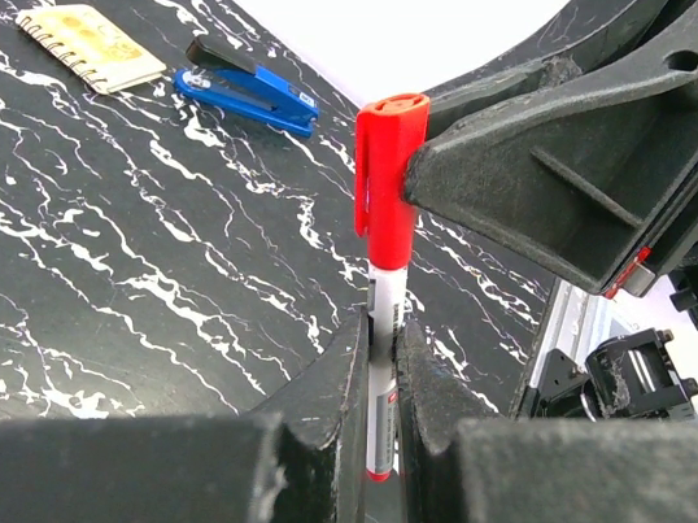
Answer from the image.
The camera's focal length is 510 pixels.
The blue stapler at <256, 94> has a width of 5.4 cm.
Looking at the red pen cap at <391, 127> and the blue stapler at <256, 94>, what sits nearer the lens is the red pen cap.
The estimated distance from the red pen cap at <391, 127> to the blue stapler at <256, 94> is 48.7 cm.
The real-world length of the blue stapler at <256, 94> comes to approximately 13.8 cm.
